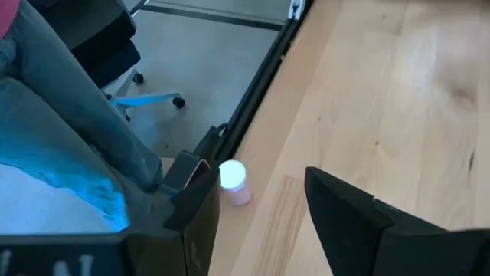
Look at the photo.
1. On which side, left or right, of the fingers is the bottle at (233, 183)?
Left
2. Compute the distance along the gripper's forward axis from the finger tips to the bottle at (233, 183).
About 88 mm
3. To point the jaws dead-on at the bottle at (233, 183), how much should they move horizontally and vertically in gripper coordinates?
18 mm left, 57 mm down
